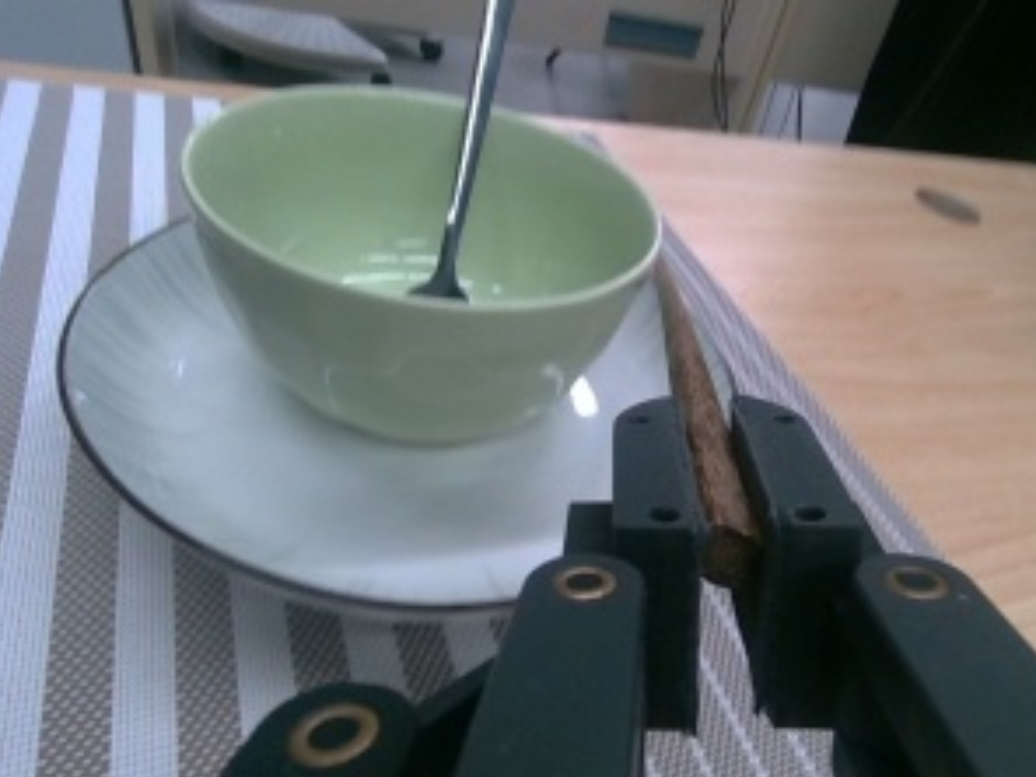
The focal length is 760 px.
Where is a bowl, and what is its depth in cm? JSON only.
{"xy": [320, 166], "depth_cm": 22.4}
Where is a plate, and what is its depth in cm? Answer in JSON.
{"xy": [365, 523], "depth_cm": 19.3}
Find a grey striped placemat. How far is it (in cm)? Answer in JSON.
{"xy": [89, 659], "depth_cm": 15.8}
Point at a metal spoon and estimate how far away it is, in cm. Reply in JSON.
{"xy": [488, 47], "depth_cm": 24.0}
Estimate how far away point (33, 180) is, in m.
0.276
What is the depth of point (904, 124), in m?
1.460
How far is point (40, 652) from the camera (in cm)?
15.6
